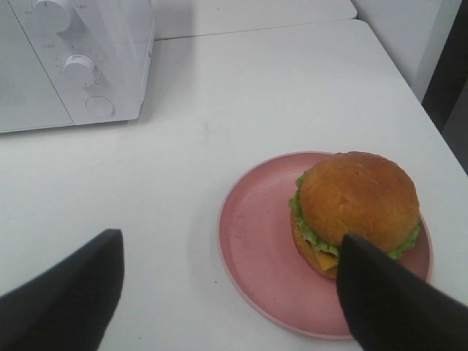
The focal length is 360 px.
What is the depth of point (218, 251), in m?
0.396
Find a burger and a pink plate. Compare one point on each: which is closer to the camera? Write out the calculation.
Burger: pixel (358, 202), depth: about 30.3 cm
Pink plate: pixel (256, 241), depth: about 38.9 cm
Depths: 30.3 < 38.9
Answer: burger
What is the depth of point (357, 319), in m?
0.103
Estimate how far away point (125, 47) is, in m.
0.489
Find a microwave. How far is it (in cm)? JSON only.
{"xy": [74, 59], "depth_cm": 44.0}
